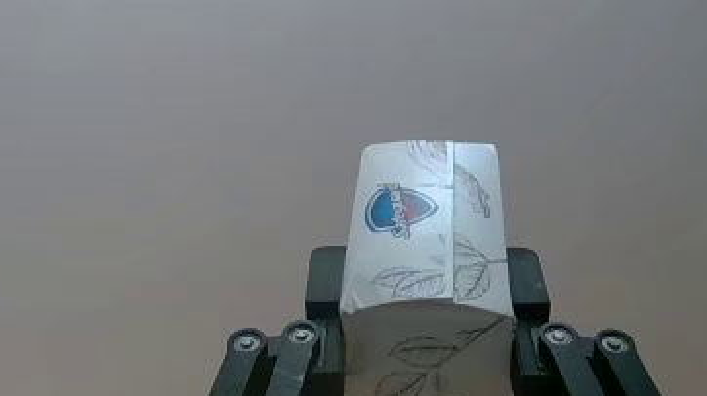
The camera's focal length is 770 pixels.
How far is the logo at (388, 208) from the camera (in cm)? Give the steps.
Physical span ~ 1.3 cm
Edge pixels: (368, 202), (421, 220)
Span in the image = sqrt((421 - 368)**2 + (220 - 202)**2) = 56 px
Depth = focal length * physical span / span in the image = 770 * 1.3 / 56 = 17.9 cm
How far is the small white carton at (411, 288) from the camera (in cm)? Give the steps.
Physical span ~ 3.3 cm
Edge pixels: (342, 291), (507, 285)
Span in the image = sqrt((507 - 342)**2 + (291 - 285)**2) = 165 px
Depth = focal length * physical span / span in the image = 770 * 3.3 / 165 = 15.4 cm
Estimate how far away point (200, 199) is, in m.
0.489
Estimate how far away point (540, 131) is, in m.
0.441
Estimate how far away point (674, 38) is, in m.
0.427
